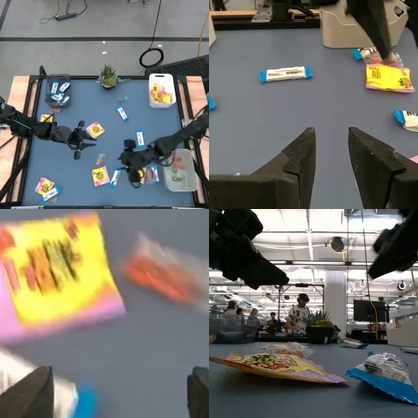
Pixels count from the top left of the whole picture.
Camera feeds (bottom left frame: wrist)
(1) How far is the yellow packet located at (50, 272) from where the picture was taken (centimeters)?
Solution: Approx. 22.6 centimeters
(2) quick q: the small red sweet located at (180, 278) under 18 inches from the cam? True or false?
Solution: True
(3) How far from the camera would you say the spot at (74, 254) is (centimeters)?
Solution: Approx. 23.1 centimeters
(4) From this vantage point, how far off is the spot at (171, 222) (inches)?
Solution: Approx. 9.9 inches
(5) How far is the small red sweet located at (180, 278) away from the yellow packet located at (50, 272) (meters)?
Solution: Approx. 0.082 meters
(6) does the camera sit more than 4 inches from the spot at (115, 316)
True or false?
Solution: True
